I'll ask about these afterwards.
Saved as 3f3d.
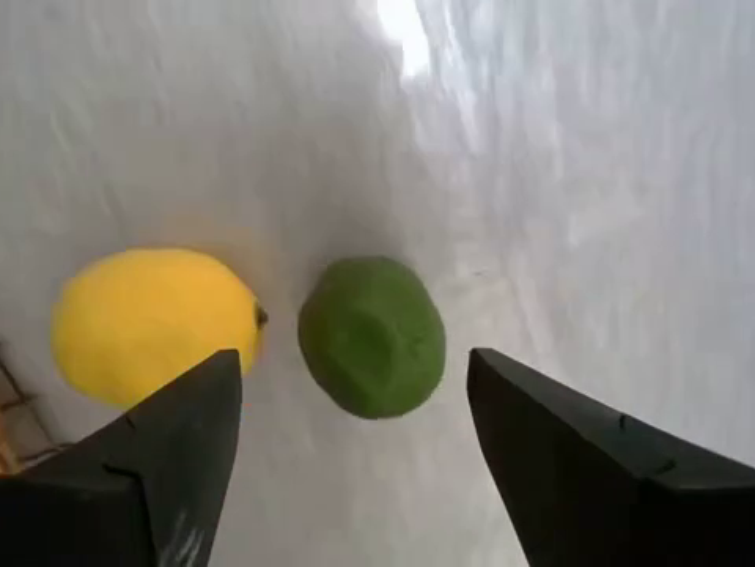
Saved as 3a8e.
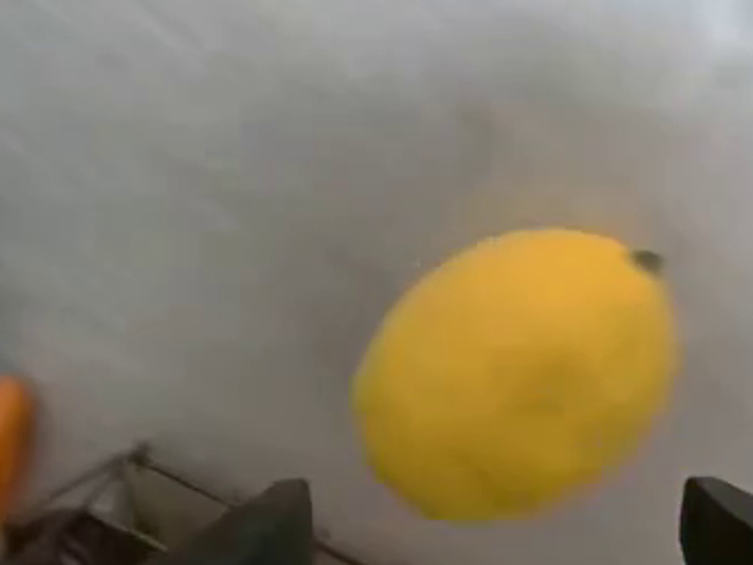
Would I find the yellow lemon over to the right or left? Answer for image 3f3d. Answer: Left
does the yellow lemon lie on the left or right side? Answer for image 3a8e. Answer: Right
